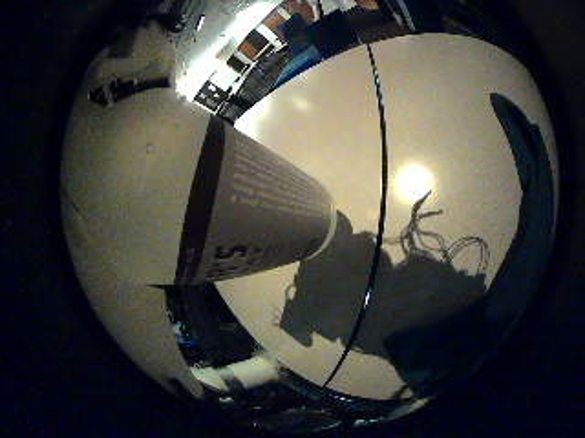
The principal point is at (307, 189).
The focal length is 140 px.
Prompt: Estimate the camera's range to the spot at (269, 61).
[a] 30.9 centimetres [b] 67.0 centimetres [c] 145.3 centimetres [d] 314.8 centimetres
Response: d

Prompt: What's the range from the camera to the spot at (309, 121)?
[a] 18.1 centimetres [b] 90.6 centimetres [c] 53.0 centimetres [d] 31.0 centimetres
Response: d

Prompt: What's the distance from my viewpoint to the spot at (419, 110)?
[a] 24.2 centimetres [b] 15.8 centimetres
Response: b

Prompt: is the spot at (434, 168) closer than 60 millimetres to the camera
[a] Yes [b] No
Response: b

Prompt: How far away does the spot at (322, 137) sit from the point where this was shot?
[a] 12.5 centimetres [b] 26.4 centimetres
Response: b

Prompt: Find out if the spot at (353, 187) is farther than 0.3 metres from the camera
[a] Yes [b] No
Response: b

